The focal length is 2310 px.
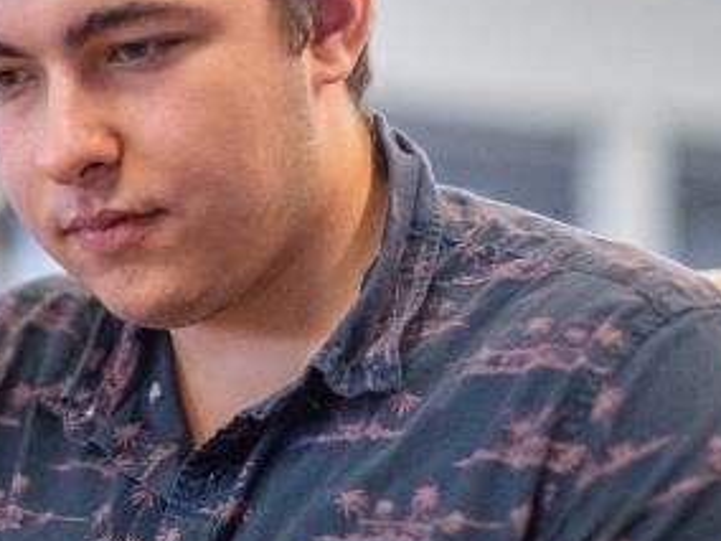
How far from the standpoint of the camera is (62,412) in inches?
56.8

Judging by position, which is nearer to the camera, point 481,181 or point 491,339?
point 491,339

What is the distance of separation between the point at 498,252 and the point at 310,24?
0.58 feet

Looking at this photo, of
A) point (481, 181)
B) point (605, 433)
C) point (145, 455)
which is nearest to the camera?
point (605, 433)

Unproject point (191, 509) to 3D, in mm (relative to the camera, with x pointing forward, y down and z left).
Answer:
(1322, 137, 97)

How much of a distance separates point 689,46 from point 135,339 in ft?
27.5

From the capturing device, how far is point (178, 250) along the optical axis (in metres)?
1.29

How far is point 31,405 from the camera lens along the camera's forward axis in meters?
1.46

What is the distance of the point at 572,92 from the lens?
962 centimetres

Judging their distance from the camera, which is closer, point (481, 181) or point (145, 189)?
point (145, 189)

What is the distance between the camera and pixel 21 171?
4.35 ft

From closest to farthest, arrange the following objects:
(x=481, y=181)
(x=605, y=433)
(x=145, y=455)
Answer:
(x=605, y=433) → (x=145, y=455) → (x=481, y=181)

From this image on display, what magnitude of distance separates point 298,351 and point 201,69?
0.61 ft

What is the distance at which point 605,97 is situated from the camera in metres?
9.65

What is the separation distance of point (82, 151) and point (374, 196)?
22 cm

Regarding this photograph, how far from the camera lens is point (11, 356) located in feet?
4.93

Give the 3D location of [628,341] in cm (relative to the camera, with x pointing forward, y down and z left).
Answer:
(119, 4, -14)

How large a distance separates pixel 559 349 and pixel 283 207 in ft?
0.68

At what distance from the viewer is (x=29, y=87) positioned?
52.4 inches

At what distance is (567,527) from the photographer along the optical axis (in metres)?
1.15

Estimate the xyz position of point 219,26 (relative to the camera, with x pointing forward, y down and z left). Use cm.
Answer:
(130, -14, 8)

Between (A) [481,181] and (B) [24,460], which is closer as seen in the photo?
(B) [24,460]

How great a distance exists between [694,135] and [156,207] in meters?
9.90
